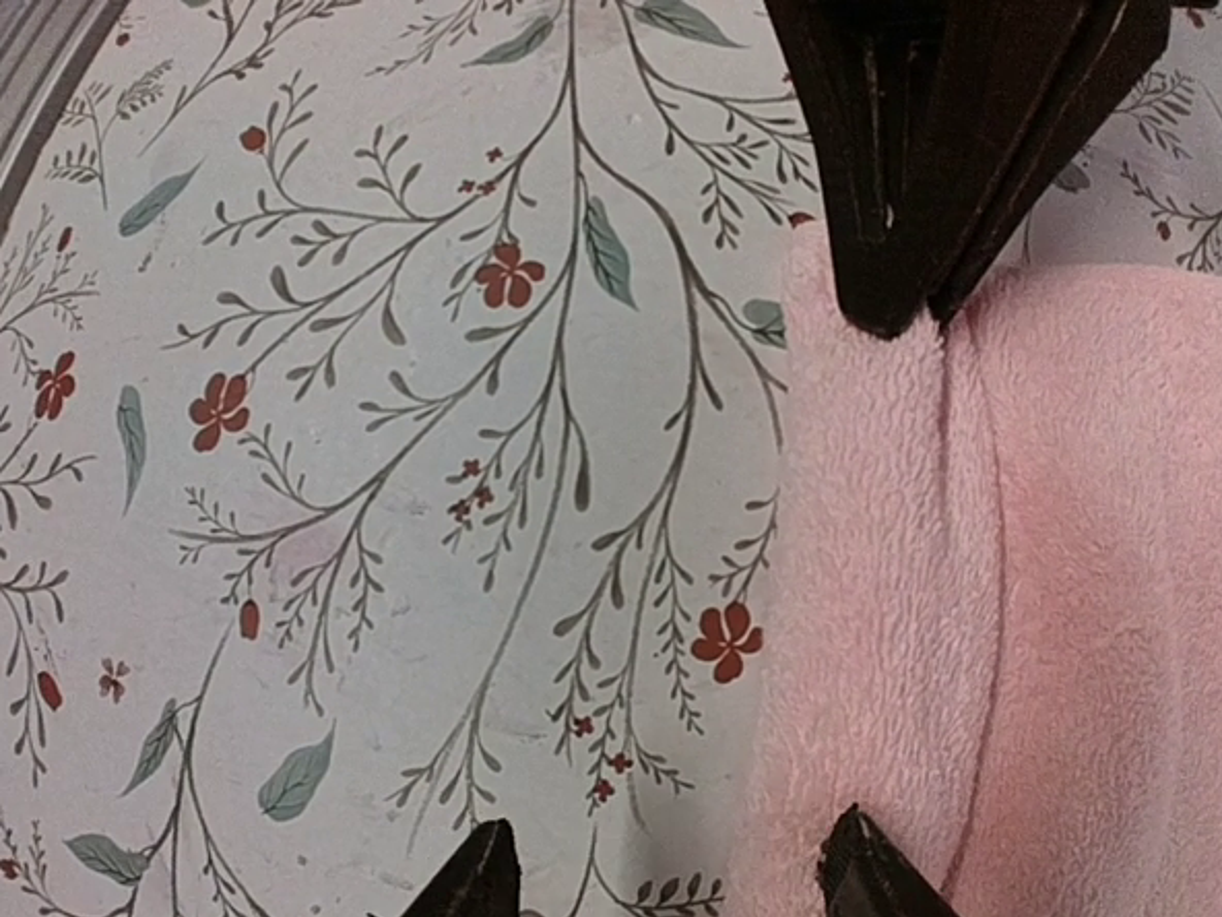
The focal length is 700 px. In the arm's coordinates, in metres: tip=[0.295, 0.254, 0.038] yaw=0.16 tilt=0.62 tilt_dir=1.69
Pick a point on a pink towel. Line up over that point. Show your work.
Pink towel: pixel (1043, 630)
Going straight down, the gripper lands at: (667, 796)
Error right in the picture ≈ 0.069 m
Error up in the picture ≈ 0.028 m
Picture right, in the arm's axes = (cos(yaw), sin(yaw)) = (cos(0.16), sin(0.16)) = (0.987, 0.159)
Picture up, in the arm's axes = (-sin(yaw), cos(yaw)) = (-0.159, 0.987)
Move = error right * picture right + error up * picture up = 0.069 * (0.987, 0.159) + 0.028 * (-0.159, 0.987) = (0.064, 0.039) m
Goal = tip + move = (0.295, 0.254) + (0.064, 0.039) = (0.359, 0.293) m
Length of the move = sqrt(0.064^2 + 0.039^2) = 0.075 m
Lined up already (within 0.02 m)? 0.075 >= 0.02, so no
